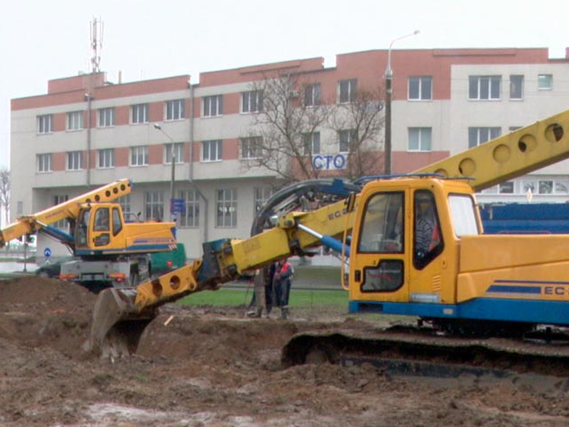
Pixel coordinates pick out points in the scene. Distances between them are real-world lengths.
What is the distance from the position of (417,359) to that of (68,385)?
4413 millimetres

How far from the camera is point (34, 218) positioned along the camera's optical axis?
28.5m

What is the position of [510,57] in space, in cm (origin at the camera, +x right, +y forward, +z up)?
(1145, 5444, 790)

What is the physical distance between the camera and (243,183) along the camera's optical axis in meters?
60.8

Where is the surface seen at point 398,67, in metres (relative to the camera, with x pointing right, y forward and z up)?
(5.82, 54.18, 7.46)

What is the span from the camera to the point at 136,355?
15.6 m

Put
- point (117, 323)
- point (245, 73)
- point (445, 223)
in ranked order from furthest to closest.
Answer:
point (245, 73) → point (117, 323) → point (445, 223)

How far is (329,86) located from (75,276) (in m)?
27.4

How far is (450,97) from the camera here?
54.1 m

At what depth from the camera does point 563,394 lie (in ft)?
38.9

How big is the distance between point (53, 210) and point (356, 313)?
1771cm

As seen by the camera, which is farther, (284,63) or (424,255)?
(284,63)

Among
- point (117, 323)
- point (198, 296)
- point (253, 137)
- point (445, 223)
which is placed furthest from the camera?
point (253, 137)

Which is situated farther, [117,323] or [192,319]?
[192,319]

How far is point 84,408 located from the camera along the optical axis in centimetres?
1109

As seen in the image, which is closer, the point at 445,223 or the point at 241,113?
the point at 445,223

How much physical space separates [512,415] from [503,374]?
1.76 m

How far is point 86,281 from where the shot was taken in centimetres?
3027

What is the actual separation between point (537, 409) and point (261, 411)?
2.99 metres

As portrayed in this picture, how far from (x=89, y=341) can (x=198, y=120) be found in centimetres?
4726

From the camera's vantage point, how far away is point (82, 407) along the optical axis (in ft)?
36.4

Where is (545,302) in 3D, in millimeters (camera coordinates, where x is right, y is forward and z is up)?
(3017, 12280, -1043)

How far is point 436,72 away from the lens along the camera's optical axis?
178 ft
